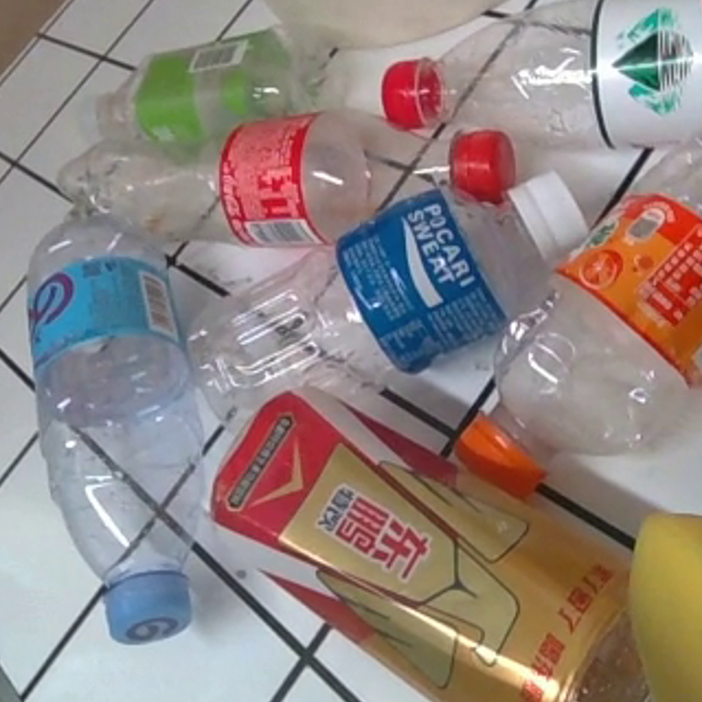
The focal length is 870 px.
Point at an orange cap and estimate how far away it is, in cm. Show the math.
Pixel: (485, 450)
Edges: (465, 431), (532, 491)
Size in the image = sqrt((532 - 465)**2 + (491 - 431)**2) = 90 px
True size ~ 3.0 cm
Distance from the camera = focal length * true size / size in the image = 870 * 3.0 / 90 = 29.0 cm
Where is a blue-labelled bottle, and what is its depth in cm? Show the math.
Pixel: (115, 385)
Edges: (43, 441), (198, 414)
Size in the image = sqrt((198 - 43)**2 + (441 - 414)**2) = 157 px
True size ~ 6.5 cm
Distance from the camera = focal length * true size / size in the image = 870 * 6.5 / 157 = 36.0 cm
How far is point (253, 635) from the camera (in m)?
0.336
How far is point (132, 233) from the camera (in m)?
0.432
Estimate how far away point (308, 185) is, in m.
0.378
